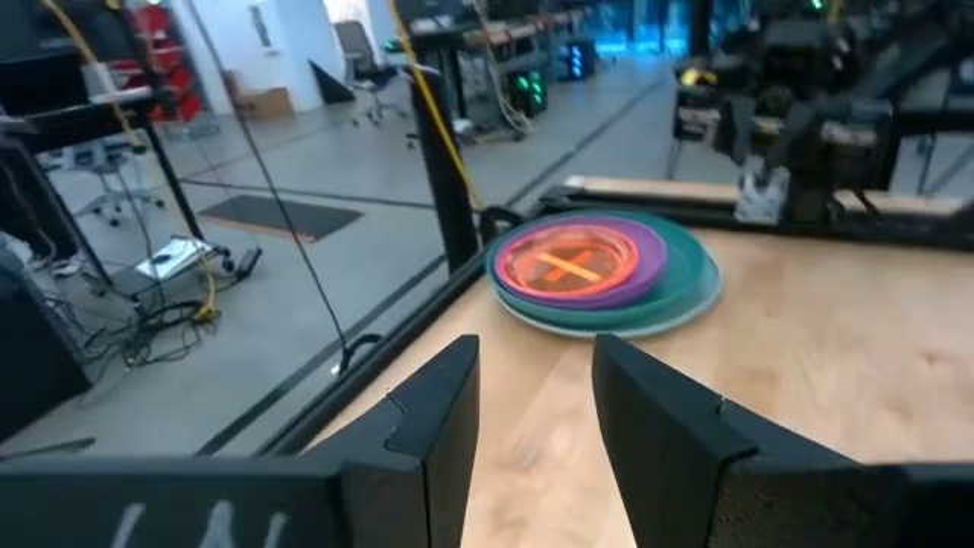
<question>Camera distance of the purple plate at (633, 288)? I need it in mm.</question>
<answer>approx. 503 mm</answer>
<question>what sideways move puts the gripper in line with the purple plate? I need it in mm.</question>
<answer>right: 134 mm</answer>
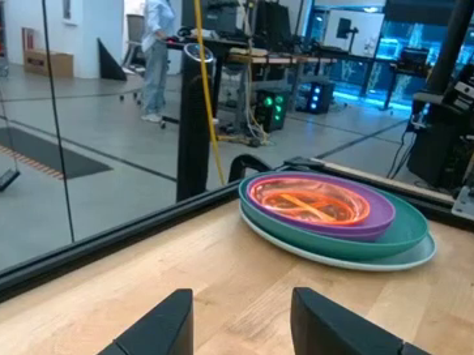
<question>Camera distance of the purple plate at (363, 232)? I need it in mm.</question>
<answer>approx. 494 mm</answer>
<question>what sideways move puts the gripper in line with the purple plate at (363, 232)? I need it in mm.</question>
<answer>right: 179 mm</answer>
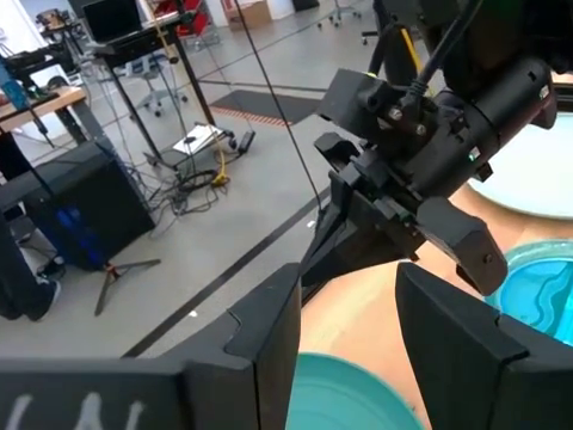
<question>Camera distance of the green plate at (343, 399)? I need it in mm.</question>
<answer>approx. 344 mm</answer>
